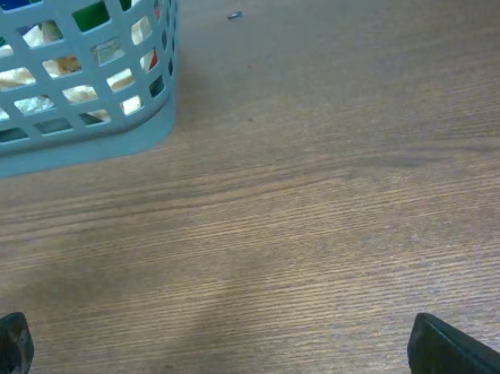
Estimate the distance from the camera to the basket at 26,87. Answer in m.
0.255

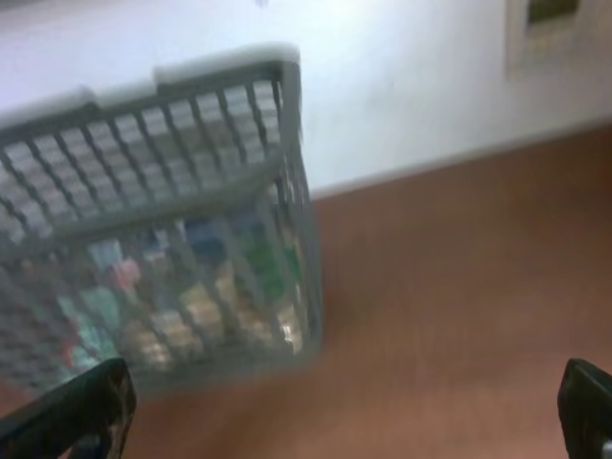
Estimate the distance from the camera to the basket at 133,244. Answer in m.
0.333

